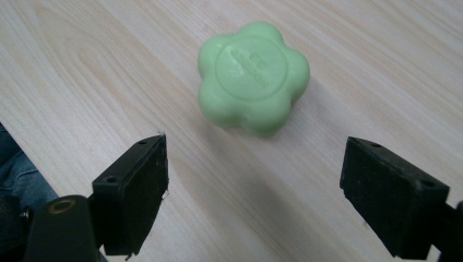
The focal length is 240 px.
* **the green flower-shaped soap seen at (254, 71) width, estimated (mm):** 61
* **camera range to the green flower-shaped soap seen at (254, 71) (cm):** 12.6
